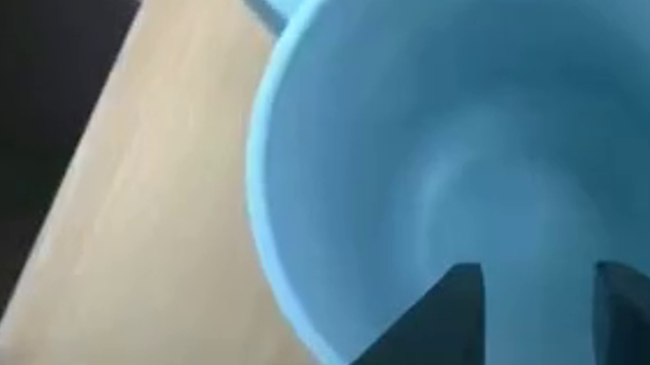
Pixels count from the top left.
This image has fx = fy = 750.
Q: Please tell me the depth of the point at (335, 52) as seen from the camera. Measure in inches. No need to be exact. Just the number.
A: 5
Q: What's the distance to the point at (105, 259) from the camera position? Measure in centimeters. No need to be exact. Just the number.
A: 22
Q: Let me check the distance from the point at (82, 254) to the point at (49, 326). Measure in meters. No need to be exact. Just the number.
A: 0.02
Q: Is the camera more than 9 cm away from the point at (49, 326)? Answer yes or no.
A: yes
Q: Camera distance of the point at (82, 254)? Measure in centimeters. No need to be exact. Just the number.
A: 22
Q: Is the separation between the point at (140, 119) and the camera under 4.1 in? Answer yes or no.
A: no
